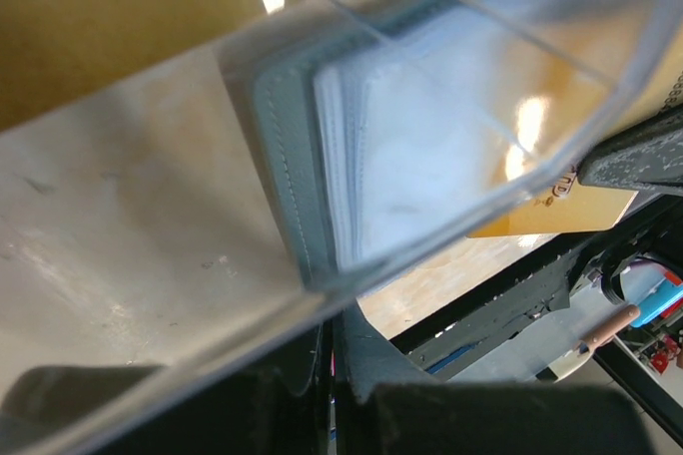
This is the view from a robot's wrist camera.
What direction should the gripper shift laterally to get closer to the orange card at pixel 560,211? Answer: right
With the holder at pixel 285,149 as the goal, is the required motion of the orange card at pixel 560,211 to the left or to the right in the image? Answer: left
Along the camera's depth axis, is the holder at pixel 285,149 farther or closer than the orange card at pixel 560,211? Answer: closer
